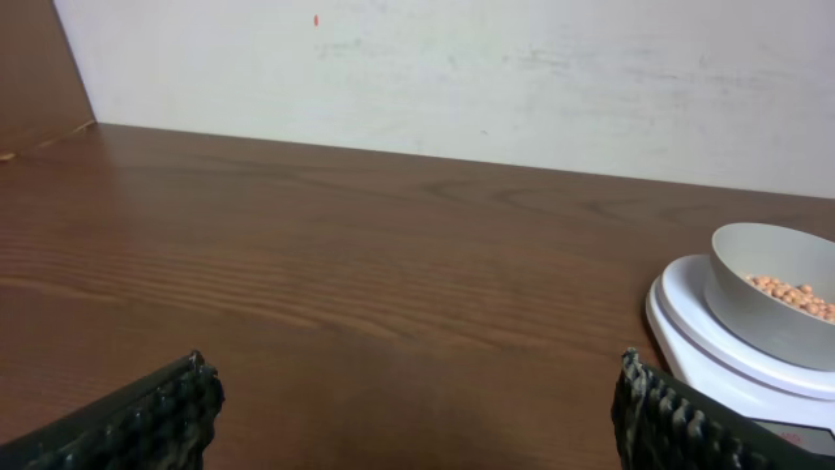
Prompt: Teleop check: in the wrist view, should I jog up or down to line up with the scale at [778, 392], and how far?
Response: Moving 13.5 centimetres down aligns it.

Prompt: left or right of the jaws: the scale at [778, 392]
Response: It's right for the scale at [778, 392].

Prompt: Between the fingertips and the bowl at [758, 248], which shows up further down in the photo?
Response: The fingertips are further down in the photo.

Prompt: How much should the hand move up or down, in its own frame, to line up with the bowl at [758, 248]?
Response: The gripper's vertical error to the bowl at [758, 248], expressed in its own frame, is 8.1 centimetres down.

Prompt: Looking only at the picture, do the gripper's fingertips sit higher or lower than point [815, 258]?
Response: The gripper's fingertips are lower in the picture.

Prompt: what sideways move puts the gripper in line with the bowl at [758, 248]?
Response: 26.4 centimetres to the right to line up with the bowl at [758, 248].

